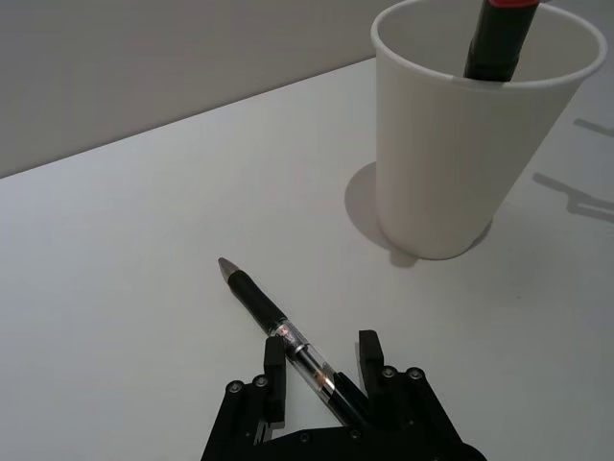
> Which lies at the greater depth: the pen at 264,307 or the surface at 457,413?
The pen at 264,307
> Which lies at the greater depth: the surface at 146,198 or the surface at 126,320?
The surface at 146,198
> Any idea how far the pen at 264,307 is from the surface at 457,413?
0.096 m
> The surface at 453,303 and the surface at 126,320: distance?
0.168 m
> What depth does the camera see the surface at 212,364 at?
0.177 m
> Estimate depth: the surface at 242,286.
0.193 m
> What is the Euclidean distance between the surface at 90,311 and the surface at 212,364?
0.075 m
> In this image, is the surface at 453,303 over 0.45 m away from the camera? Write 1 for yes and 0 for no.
0
